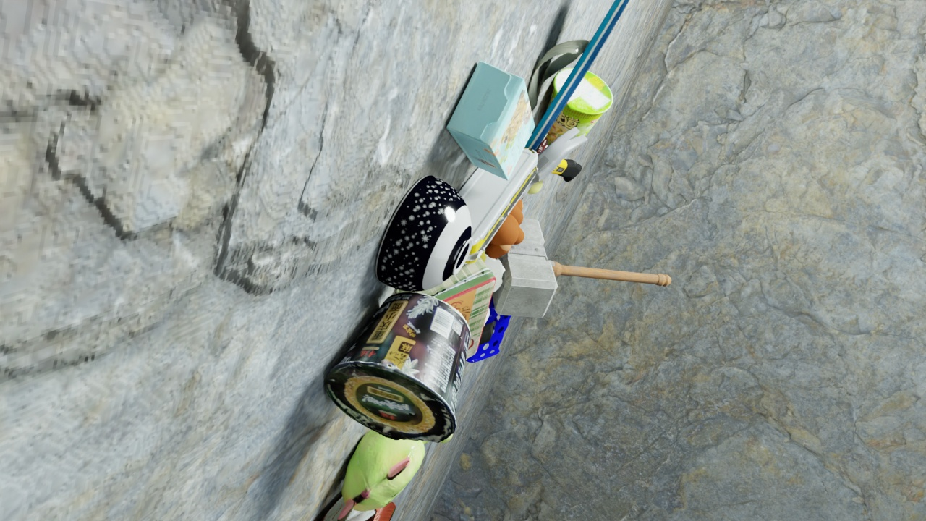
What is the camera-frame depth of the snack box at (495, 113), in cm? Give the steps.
Edges: (516, 75), (475, 166)
Real size parallel to the image plane ≈ 10.8 cm
Size in the image = √((516 − 475)² + (166 − 75)²) = 100 px
Focal length ≈ 660 px
Distance = focal length × real size / size in the image = 660 × 10.8 / 100 = 71.3 cm
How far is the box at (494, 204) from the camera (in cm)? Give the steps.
Edges: (538, 154), (466, 258)
Real size parallel to the image plane ≈ 15.5 cm
Size in the image = √((538 − 466)² + (258 − 154)²) = 126 px
Distance = focal length × real size / size in the image = 660 × 15.5 / 126 = 81.2 cm
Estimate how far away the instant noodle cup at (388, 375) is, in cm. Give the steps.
Edges: (399, 292), (399, 438)
Real size parallel to the image plane ≈ 15.2 cm
Size in the image = 438 − 292 = 146 px
Distance = focal length × real size / size in the image = 660 × 15.2 / 146 = 68.7 cm
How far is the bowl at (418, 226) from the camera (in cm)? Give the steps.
Edges: (447, 183), (398, 289)
Real size parallel to the image plane ≈ 11.9 cm
Size in the image = √((447 − 398)² + (289 − 183)²) = 117 px
Distance = focal length × real size / size in the image = 660 × 11.9 / 117 = 67.1 cm
